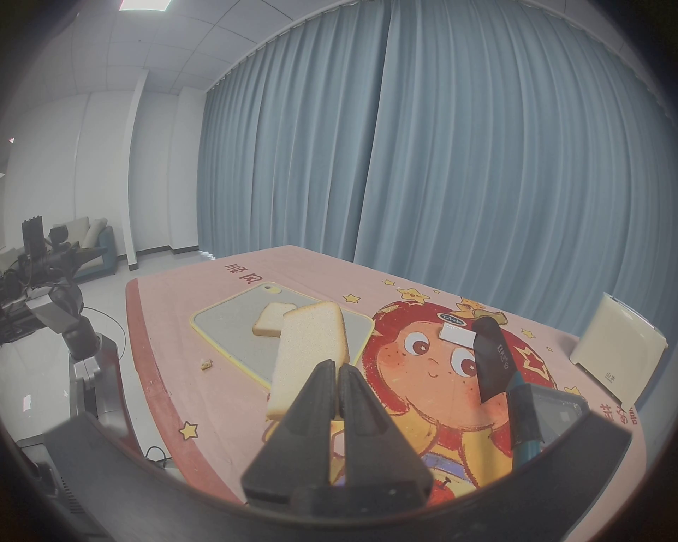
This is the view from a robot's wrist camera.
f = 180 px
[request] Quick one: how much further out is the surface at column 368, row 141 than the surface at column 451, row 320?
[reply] 0.590m
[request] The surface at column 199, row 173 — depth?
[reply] 2.282m
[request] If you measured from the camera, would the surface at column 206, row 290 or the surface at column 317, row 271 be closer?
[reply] the surface at column 206, row 290
